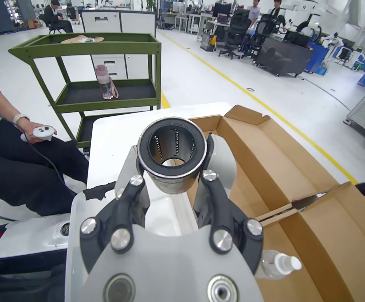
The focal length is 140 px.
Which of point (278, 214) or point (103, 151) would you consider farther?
point (103, 151)

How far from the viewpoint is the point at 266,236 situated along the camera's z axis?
0.286 m

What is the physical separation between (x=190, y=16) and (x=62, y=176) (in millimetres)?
6195

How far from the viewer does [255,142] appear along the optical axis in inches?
16.17

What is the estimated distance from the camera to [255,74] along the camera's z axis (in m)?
2.780

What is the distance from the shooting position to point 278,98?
6.817ft

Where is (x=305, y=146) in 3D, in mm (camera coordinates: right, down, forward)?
(1365, 0, 1367)

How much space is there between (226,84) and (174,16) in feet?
15.174

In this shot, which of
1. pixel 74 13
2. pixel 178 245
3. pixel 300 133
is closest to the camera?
pixel 178 245

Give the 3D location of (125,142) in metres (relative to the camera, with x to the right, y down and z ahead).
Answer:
(-0.174, -0.011, 0.455)

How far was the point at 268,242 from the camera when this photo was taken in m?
0.279

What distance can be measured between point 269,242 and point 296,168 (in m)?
0.271

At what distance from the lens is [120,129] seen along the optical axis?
0.496 meters

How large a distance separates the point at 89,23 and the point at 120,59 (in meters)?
0.449

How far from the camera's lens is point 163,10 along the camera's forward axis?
4717mm

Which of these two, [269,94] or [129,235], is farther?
[269,94]

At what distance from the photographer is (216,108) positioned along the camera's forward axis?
61.2 centimetres
